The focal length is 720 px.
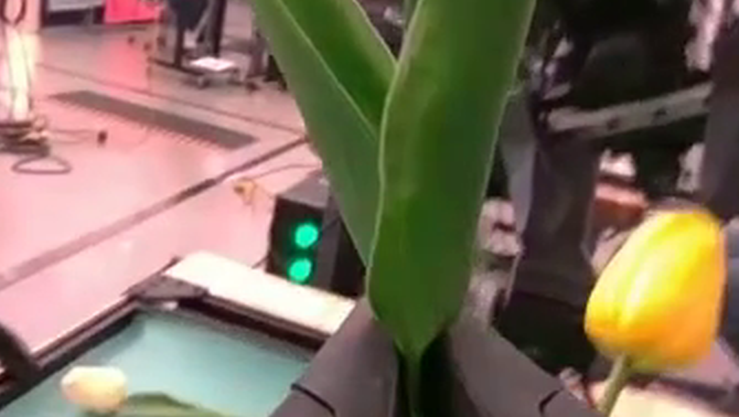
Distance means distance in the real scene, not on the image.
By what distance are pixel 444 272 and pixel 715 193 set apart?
168mm

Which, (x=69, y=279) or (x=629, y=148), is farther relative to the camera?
(x=69, y=279)

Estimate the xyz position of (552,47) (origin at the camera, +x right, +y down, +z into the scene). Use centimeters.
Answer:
(8.0, -7.1, 31.7)

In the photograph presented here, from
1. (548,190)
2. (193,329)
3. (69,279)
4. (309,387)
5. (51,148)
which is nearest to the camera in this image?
(309,387)

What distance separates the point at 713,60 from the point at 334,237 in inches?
63.14

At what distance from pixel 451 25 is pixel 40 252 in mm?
2795

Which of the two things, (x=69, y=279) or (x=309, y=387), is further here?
(x=69, y=279)

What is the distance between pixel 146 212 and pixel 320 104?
3.153 meters

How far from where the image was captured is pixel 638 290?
200 mm

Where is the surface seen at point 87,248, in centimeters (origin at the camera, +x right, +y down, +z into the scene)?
(-108.5, 15.3, 270.1)

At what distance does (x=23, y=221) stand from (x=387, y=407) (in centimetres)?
306.6

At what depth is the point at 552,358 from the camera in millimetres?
567

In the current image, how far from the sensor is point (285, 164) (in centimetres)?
406.4

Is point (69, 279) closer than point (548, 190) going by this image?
No

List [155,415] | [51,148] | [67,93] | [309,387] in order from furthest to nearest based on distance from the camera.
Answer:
[67,93] → [51,148] → [155,415] → [309,387]

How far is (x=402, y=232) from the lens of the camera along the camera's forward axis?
0.305 feet

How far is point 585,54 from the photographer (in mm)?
310

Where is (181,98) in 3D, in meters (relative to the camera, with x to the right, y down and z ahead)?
(-1.342, -0.786, 5.059)

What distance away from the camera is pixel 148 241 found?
2855 millimetres

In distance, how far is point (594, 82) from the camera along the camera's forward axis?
1.010ft

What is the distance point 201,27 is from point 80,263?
333.9 centimetres

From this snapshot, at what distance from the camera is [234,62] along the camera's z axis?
5579mm

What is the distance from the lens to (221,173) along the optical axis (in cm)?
374.2
